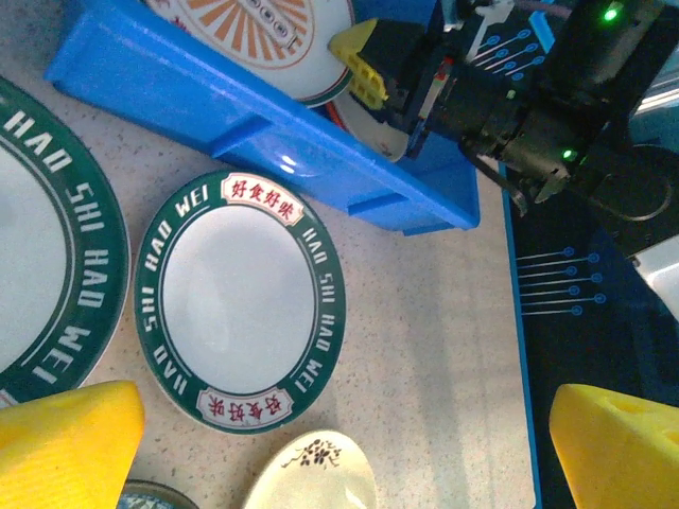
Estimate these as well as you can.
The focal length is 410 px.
What is the two-direction offset between the gripper axis and the cream plate at x=321, y=469 (mm)?
Answer: left: 18 millimetres, down: 226 millimetres
how far ahead along the gripper direction is the cream plate at x=321, y=469
Measure in mm.
Answer: roughly 144 millimetres
